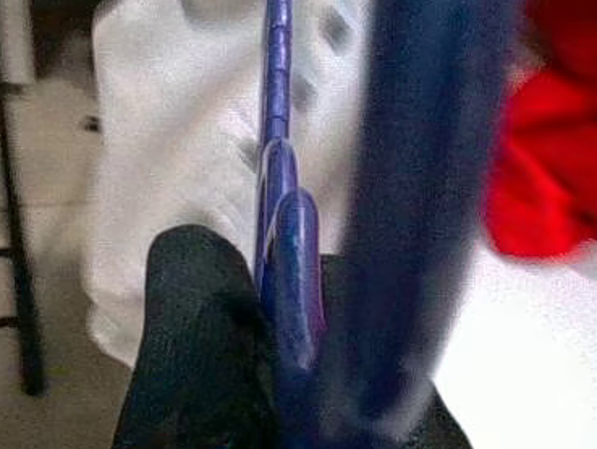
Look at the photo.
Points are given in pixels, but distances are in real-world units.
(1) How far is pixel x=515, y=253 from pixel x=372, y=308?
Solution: 243 millimeters.
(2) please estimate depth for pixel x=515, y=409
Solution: 249 millimeters.
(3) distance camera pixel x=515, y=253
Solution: 296 millimeters.
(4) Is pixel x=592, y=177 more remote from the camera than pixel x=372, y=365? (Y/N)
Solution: Y.
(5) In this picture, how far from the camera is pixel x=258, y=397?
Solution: 65 millimeters.
